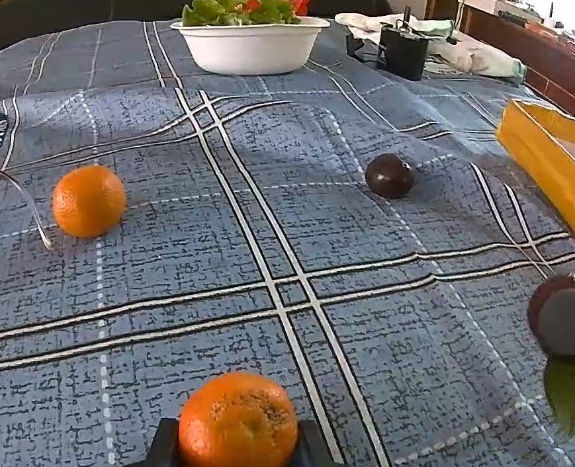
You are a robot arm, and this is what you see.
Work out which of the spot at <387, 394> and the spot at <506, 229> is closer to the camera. The spot at <387, 394>.
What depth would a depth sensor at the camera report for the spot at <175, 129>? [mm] 271mm.
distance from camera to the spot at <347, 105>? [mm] 342mm.
